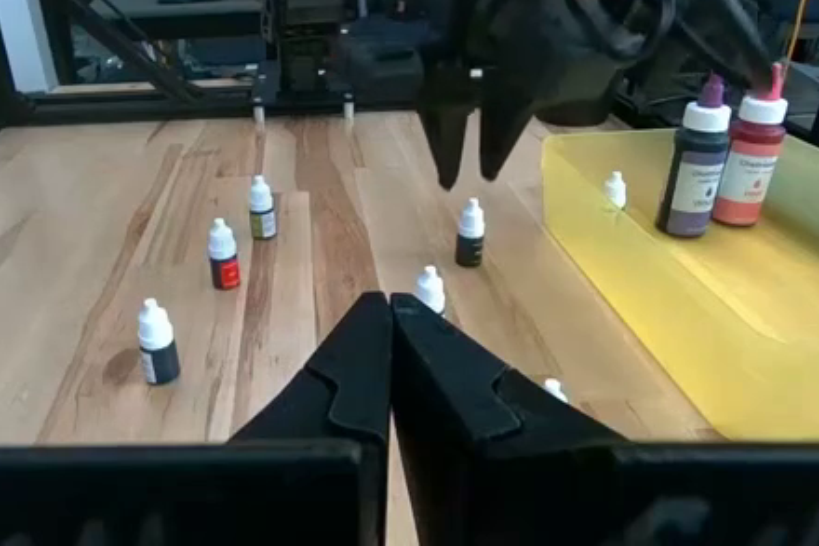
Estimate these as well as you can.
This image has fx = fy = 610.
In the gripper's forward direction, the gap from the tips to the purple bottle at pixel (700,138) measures 315 mm.
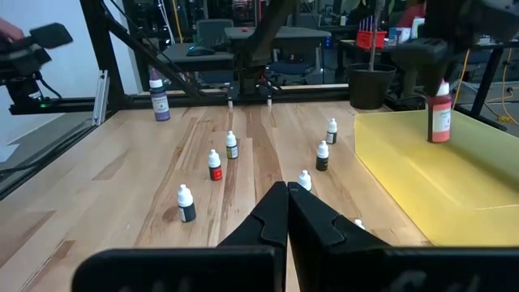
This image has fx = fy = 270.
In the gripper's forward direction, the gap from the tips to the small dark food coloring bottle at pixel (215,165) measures 267 mm.
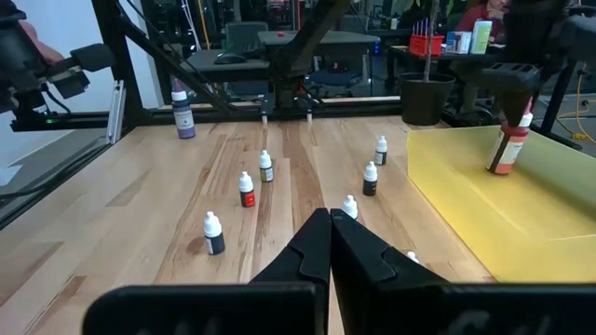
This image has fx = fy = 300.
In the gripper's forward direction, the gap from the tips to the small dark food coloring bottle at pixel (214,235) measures 178 mm.
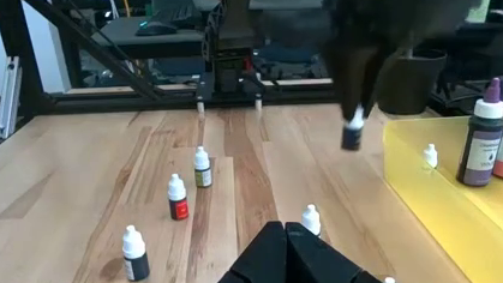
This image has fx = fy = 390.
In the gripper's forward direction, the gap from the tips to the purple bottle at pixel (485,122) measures 315 mm.
